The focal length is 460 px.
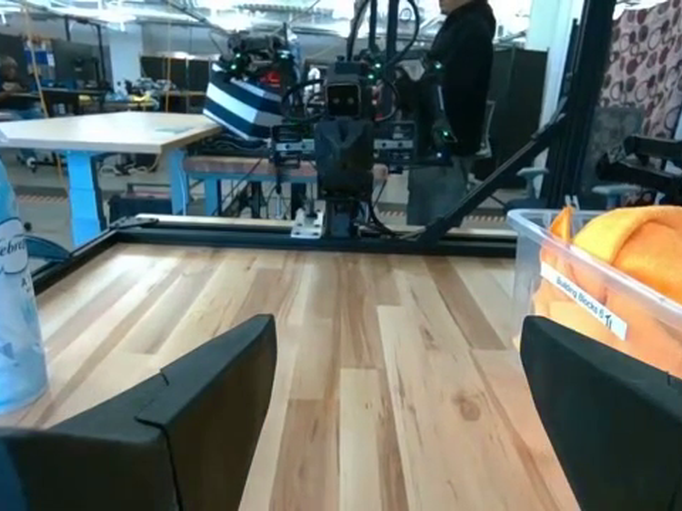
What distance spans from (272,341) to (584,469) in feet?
0.218

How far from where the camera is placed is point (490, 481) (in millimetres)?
309

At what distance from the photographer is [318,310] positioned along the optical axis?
1.819 feet

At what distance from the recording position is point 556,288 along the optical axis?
355mm

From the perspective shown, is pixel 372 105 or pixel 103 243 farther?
pixel 103 243

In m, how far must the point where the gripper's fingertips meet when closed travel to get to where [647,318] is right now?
0.222

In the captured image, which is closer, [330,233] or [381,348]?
[381,348]

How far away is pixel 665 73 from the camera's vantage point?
2.437m

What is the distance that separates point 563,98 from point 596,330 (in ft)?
1.609

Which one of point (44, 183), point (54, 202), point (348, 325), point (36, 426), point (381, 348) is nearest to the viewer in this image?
point (36, 426)

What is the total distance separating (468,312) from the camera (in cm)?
56.0

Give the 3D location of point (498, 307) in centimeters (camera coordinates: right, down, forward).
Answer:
(20.2, 6.7, 58.1)

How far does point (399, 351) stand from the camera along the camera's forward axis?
47.0 cm

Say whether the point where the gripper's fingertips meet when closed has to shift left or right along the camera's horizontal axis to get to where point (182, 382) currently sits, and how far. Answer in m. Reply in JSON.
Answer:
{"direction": "left", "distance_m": 0.040}

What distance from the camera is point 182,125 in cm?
200.0

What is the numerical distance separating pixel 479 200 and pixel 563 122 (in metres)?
0.168

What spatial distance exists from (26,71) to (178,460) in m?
5.113

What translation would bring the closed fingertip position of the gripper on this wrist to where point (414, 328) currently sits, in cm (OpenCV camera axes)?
(6.8, 6.3, 41.0)

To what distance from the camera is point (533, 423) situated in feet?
1.201

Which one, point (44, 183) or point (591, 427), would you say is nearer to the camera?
point (591, 427)

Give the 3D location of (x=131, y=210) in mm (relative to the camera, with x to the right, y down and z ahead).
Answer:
(-1316, -282, 2953)

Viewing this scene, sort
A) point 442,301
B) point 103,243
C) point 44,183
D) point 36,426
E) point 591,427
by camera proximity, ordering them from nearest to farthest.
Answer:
1. point 591,427
2. point 36,426
3. point 442,301
4. point 103,243
5. point 44,183

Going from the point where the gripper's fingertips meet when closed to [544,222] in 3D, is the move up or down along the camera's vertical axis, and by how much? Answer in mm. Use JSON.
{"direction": "up", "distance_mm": 52}

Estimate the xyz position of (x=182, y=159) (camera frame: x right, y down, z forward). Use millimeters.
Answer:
(-650, -395, 1927)

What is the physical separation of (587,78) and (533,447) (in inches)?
21.38

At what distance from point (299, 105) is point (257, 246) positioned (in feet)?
0.833

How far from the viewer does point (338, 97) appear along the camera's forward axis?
582 mm
